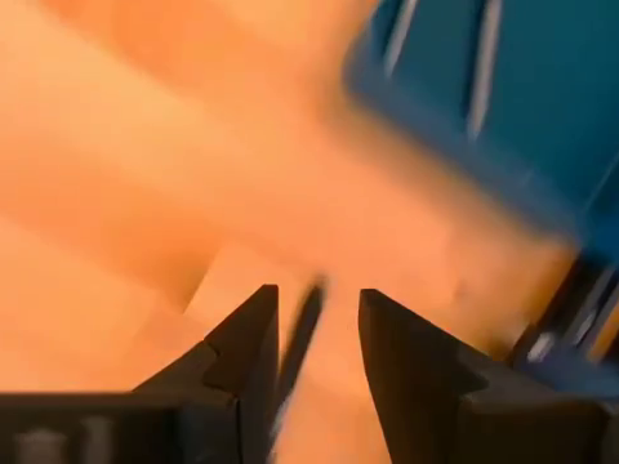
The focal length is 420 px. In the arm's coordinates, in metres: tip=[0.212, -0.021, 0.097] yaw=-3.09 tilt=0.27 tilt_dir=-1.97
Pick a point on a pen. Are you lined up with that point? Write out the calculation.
Pen: at (299, 338)
Spot straight below the gripper: (278, 243)
Gap right in the image ≈ 0.011 m
Gap up in the image ≈ -0.054 m
Image right, in the arm's axes = (cos(yaw), sin(yaw)) = (cos(-3.09), sin(-3.09)) = (-0.999, -0.052)
Image up, in the arm's axes = (-sin(yaw), cos(yaw)) = (0.052, -0.999)
Move = gap right × image right + gap up × image up = 0.011 × (-0.999, -0.052) + (-0.054) × (0.052, -0.999) = (-0.014, 0.053) m
New position = tip + move = (0.212, -0.021) + (-0.014, 0.053) = (0.198, 0.032) m
Distance to move = √((-0.014)² + 0.053²) = 0.055 m
Lined up (within 0.02 m)? 0.055 ≥ 0.02, so no
